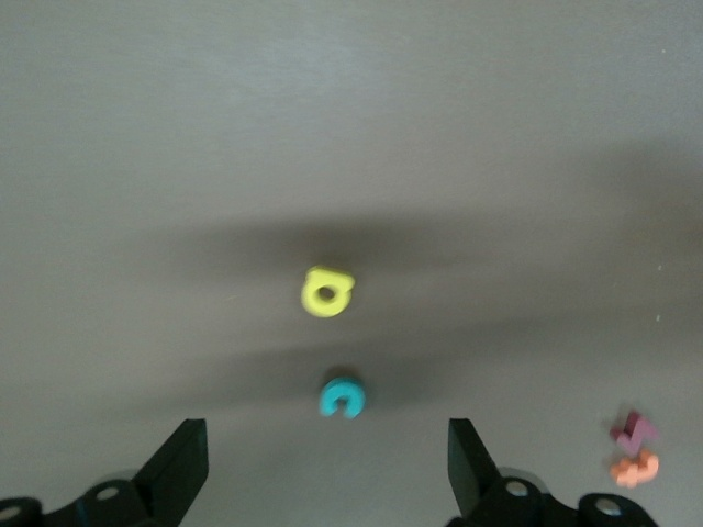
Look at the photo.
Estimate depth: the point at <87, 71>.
20.0 cm.
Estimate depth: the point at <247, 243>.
22.9 cm.
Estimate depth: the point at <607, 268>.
25.4 cm.
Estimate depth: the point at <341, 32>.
20.6 cm.
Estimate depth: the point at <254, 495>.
27.1 cm.
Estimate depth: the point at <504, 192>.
23.5 cm.
